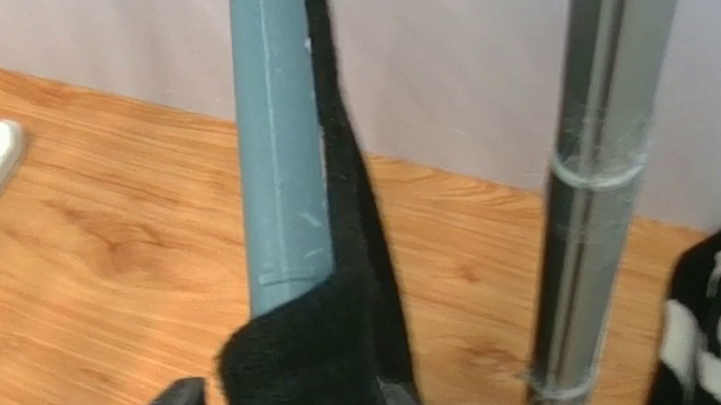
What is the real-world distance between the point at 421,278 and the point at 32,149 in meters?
0.385

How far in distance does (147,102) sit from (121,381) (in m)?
0.287

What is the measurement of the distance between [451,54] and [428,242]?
0.144 metres

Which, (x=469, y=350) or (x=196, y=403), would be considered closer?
(x=196, y=403)

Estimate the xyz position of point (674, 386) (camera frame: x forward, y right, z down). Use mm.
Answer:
(538, 200, 119)

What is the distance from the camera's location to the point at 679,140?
1.875 ft

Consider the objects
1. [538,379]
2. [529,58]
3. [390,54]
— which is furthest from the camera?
[390,54]

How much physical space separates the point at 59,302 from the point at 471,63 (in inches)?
14.42

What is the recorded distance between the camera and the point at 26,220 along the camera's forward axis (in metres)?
0.705

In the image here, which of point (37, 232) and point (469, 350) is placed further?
point (37, 232)

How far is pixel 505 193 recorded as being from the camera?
0.669 m

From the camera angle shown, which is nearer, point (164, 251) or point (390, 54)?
point (390, 54)

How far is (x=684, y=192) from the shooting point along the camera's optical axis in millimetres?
607

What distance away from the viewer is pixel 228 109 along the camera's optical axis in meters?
0.740

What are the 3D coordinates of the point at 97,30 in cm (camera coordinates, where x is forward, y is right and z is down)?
(72.2, -22.9, -14.8)

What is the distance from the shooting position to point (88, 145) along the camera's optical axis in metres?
0.751

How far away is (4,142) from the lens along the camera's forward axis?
0.736 meters

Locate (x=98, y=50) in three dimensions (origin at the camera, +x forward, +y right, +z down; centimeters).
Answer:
(74.5, -23.5, -13.4)

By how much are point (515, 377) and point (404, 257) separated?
0.418 feet

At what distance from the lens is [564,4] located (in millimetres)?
522

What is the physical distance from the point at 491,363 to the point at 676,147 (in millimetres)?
189

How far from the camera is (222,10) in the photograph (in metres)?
0.640

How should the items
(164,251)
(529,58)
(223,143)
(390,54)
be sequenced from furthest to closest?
(223,143) → (164,251) → (390,54) → (529,58)
